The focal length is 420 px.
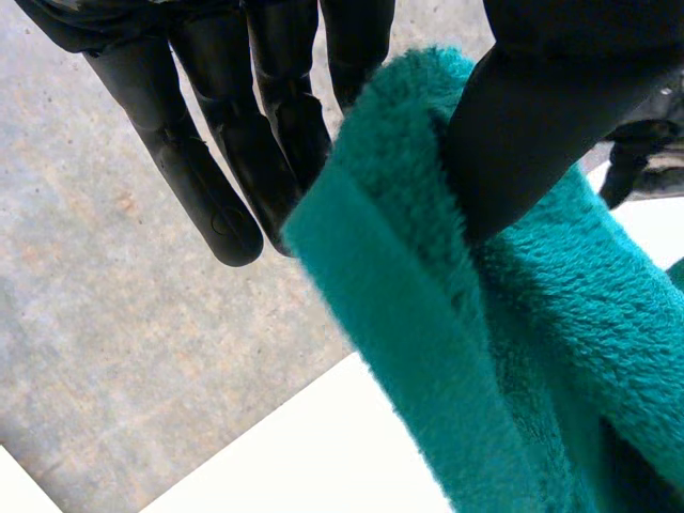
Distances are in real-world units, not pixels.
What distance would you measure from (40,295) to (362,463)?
1.657 ft

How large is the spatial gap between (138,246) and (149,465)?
14.04 inches

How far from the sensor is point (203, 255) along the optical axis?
658 mm

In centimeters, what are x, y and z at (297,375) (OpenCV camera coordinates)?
(-7.9, 20.3, 73.4)

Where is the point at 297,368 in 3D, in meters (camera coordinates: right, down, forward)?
(-0.079, 0.189, 0.733)

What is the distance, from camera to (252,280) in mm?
689

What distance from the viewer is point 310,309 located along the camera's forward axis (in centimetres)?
72.8

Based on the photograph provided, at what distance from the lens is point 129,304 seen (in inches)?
24.88

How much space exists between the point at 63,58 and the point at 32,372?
1.461 feet

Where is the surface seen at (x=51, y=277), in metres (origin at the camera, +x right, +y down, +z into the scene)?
(-0.418, 0.025, 0.596)

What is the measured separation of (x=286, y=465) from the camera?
571 millimetres

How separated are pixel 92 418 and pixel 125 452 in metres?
0.08

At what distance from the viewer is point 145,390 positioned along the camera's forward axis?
0.66 meters

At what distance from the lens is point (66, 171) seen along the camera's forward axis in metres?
0.58

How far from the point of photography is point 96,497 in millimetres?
653

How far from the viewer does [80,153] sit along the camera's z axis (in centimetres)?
58.5

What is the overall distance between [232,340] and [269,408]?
0.14 metres

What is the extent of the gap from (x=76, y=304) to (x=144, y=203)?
17.7 centimetres
